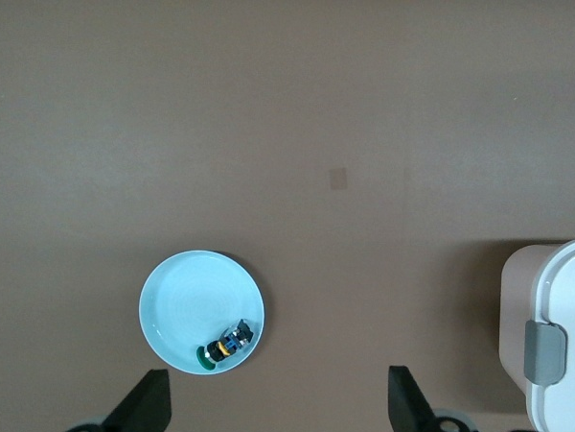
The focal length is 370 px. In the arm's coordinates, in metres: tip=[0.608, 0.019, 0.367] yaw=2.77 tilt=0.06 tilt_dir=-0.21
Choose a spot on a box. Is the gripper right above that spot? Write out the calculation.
Box: at (564, 336)
Spot straight below the gripper: (314, 252)
Gap right in the picture ≈ 0.261 m
Gap up in the picture ≈ -0.067 m
Picture right, in the arm's axes = (cos(yaw), sin(yaw)) = (cos(2.77), sin(2.77)) = (-0.932, 0.363)
Picture up, in the arm's axes = (-sin(yaw), cos(yaw)) = (-0.363, -0.932)
Move = gap right × picture right + gap up × picture up = 0.261 × (-0.932, 0.363) + (-0.067) × (-0.363, -0.932) = (-0.219, 0.157) m
Goal = tip + move = (0.608, 0.019) + (-0.219, 0.157) = (0.389, 0.176) m
Distance to move = √((-0.219)² + 0.157²) = 0.269 m
Lined up (within 0.02 m)? 0.269 ≥ 0.02, so no
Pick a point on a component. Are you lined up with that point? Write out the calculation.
Component: at (226, 346)
Spot straight below the gripper: (314, 252)
Gap right in the picture ≈ -0.123 m
Gap up in the picture ≈ -0.125 m
Picture right, in the arm's axes = (cos(yaw), sin(yaw)) = (cos(2.77), sin(2.77)) = (-0.932, 0.363)
Picture up, in the arm's axes = (-sin(yaw), cos(yaw)) = (-0.363, -0.932)
Move = gap right × picture right + gap up × picture up = -0.123 × (-0.932, 0.363) + (-0.125) × (-0.363, -0.932) = (0.160, 0.072) m
Goal = tip + move = (0.608, 0.019) + (0.160, 0.072) = (0.768, 0.091) m
Distance to move = √(0.160² + 0.072²) = 0.175 m
Lined up (within 0.02 m)? 0.175 ≥ 0.02, so no
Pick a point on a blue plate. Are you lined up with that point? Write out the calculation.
Blue plate: at (202, 310)
Spot straight below the gripper: (314, 252)
Gap right in the picture ≈ -0.167 m
Gap up in the picture ≈ -0.086 m
Picture right, in the arm's axes = (cos(yaw), sin(yaw)) = (cos(2.77), sin(2.77)) = (-0.932, 0.363)
Picture up, in the arm's axes = (-sin(yaw), cos(yaw)) = (-0.363, -0.932)
Move = gap right × picture right + gap up × picture up = -0.167 × (-0.932, 0.363) + (-0.086) × (-0.363, -0.932) = (0.187, 0.020) m
Goal = tip + move = (0.608, 0.019) + (0.187, 0.020) = (0.795, 0.039) m
Distance to move = √(0.187² + 0.020²) = 0.188 m
Lined up (within 0.02 m)? 0.188 ≥ 0.02, so no
